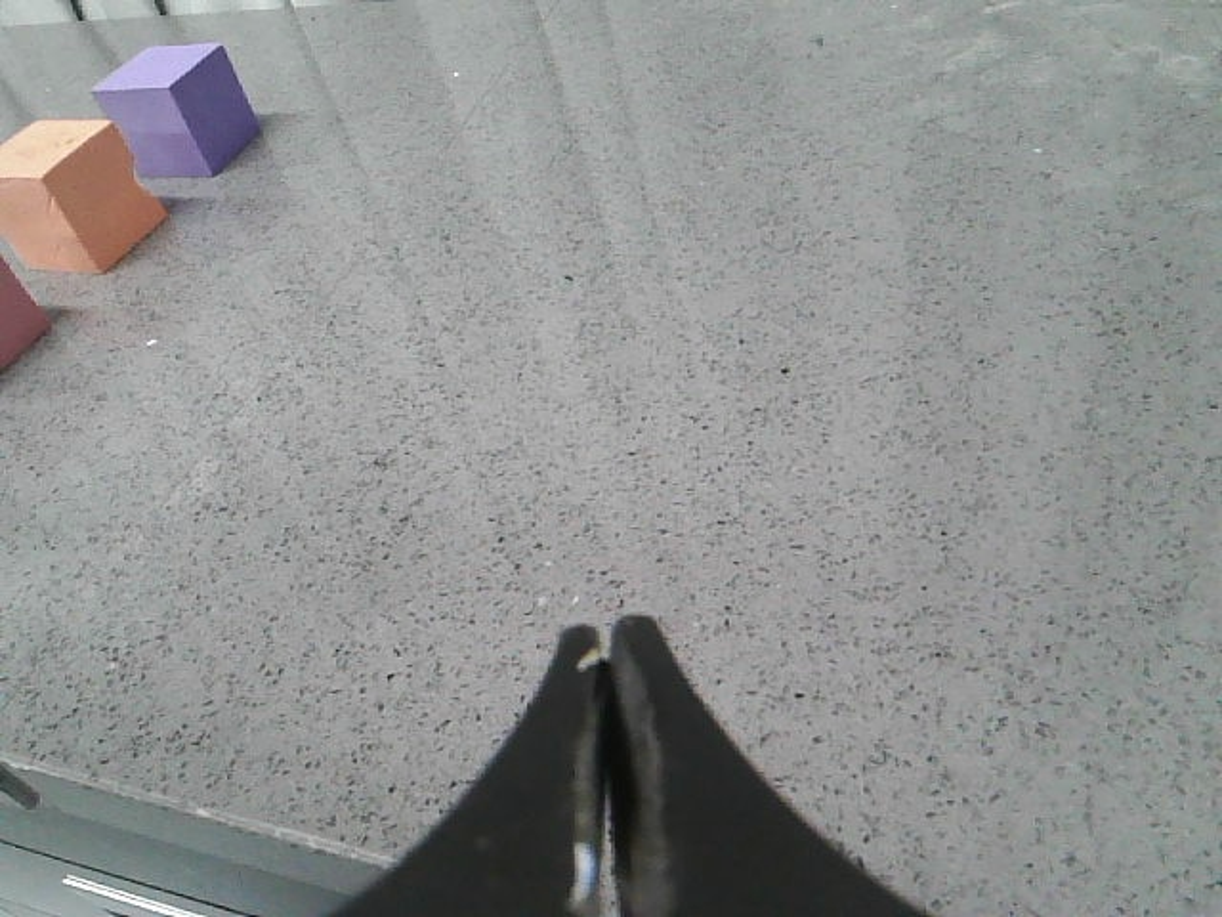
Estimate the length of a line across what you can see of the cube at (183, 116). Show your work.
True size: about 8.7 cm
Edges: (146, 51), (217, 173)
Size in pixels = sqrt((217 - 146)^2 + (173 - 51)^2) = 141 px
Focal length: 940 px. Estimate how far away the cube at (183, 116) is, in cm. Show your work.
Distance = focal length * true size / size in pixels = 940 * 8.7 / 141 = 58.0 cm
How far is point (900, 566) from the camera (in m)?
0.307
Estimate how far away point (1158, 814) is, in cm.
24.1
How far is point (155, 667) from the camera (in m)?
0.331
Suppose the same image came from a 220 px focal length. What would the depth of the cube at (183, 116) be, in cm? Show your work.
Distance = focal length * true size / size in pixels = 220 * 8.7 / 141 = 13.6 cm
